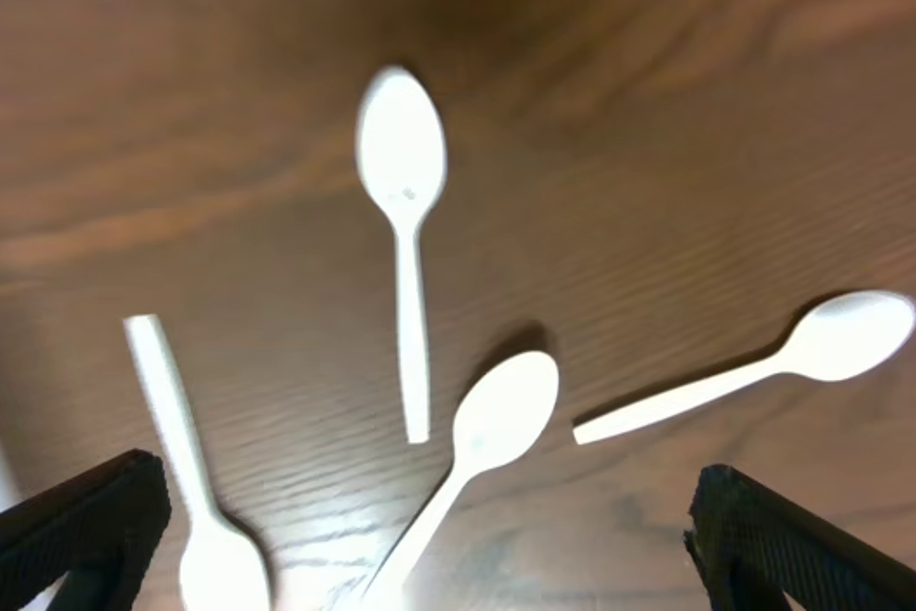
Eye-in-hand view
<question>Looking from the camera, where would a wedge on the white spoon located at (224, 577) stop it from drifting sideways into the spoon handle located at (663, 405), left or right?</question>
<answer>Right</answer>
<question>If a vertical crop line were drawn between the white spoon located at (224, 577) and the spoon handle located at (663, 405), which side, left or right, should you keep to retain the spoon handle located at (663, 405)?</question>
<answer>Right</answer>
<question>Zoomed in at the bottom of this image and scrolling up, which of the spoon handle located at (663, 405) or the white spoon located at (224, 577) comes into view first?</question>
<answer>The white spoon</answer>
